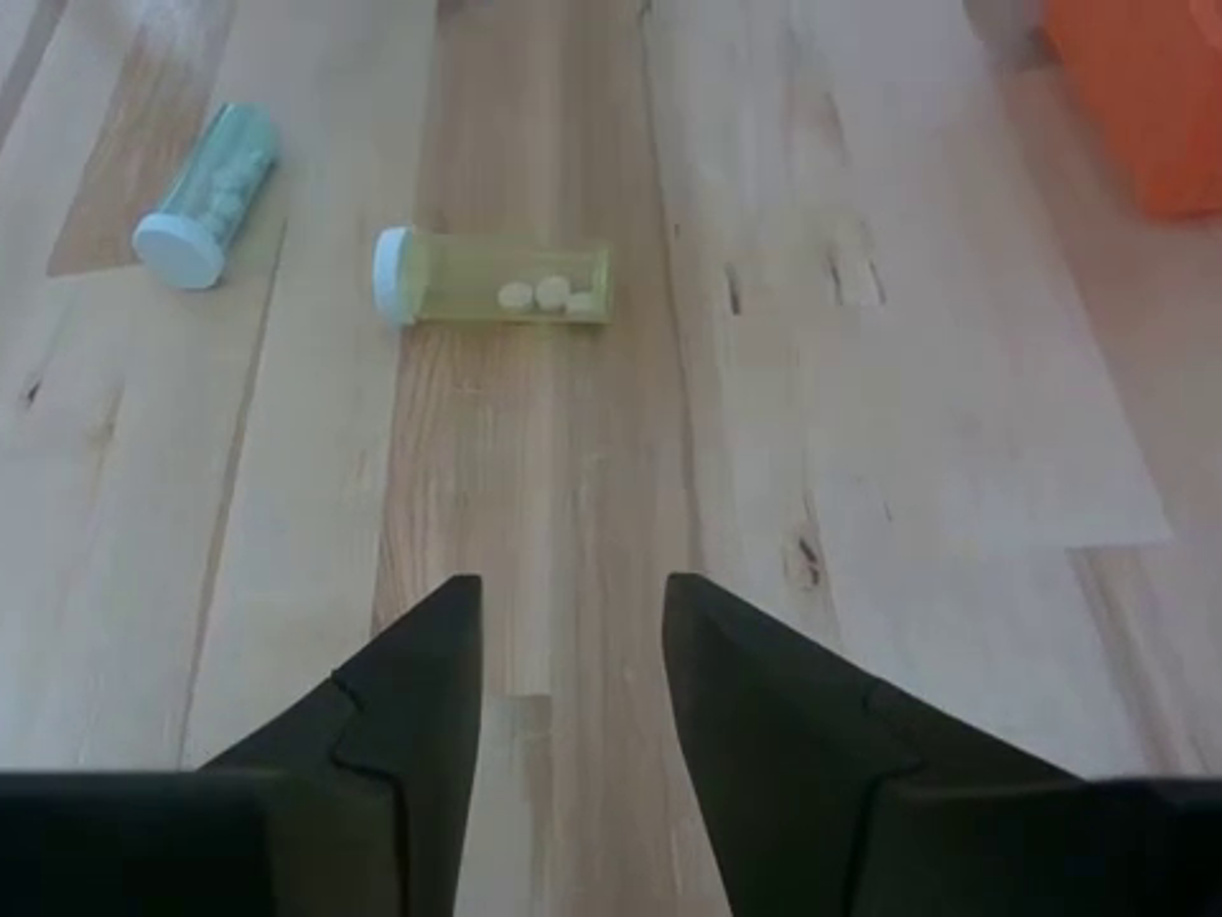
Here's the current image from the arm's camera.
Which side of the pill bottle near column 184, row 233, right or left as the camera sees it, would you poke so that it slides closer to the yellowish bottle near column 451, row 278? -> Left
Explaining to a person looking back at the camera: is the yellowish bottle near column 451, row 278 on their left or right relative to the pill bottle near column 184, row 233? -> Left
